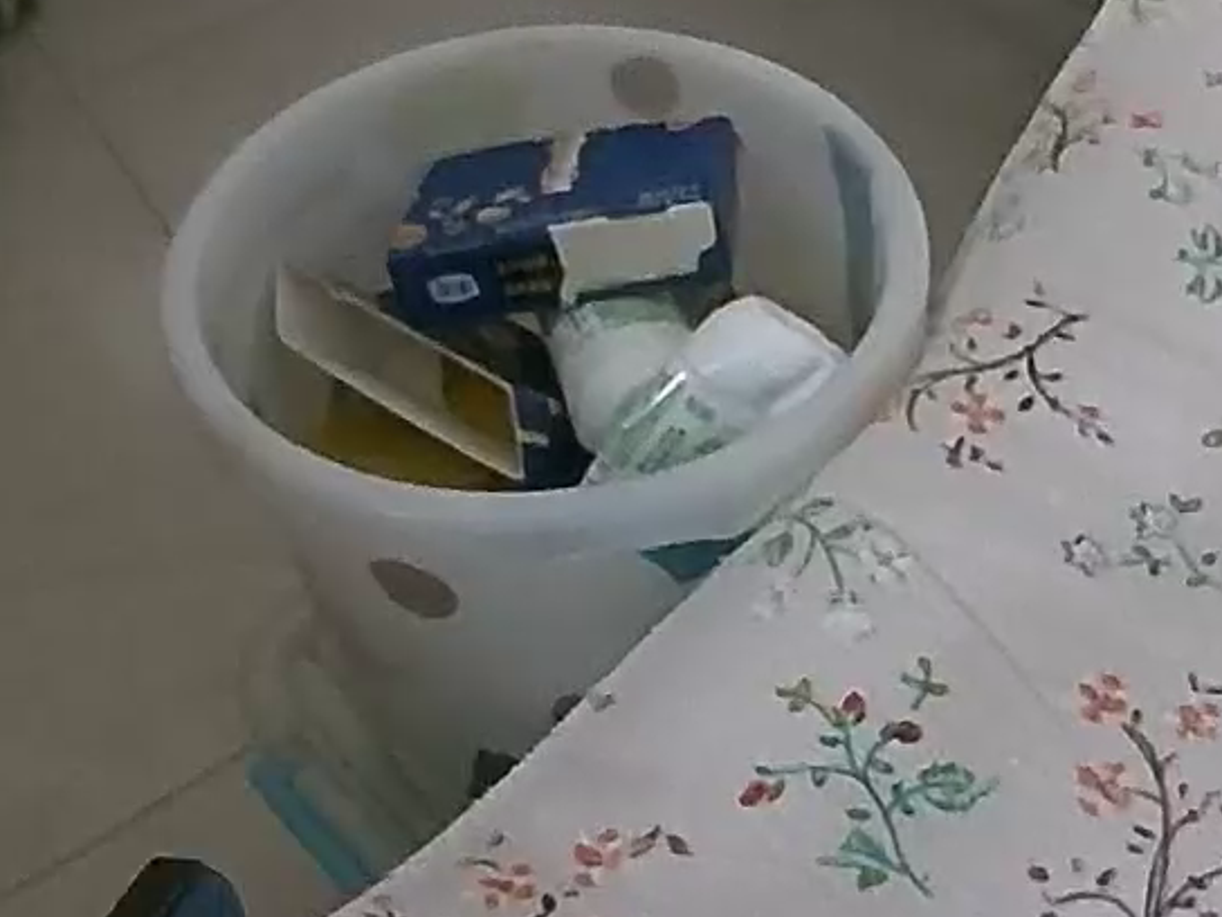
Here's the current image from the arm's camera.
**Question:** What's your best estimate of how long the blue box near (513, 230) is?
**Answer:** Roughly 3.4 inches

**Question:** Straight-line distance, the white trash bin near (477, 614) to the blue box near (513, 230)?
**Answer:** Roughly 4.0 inches

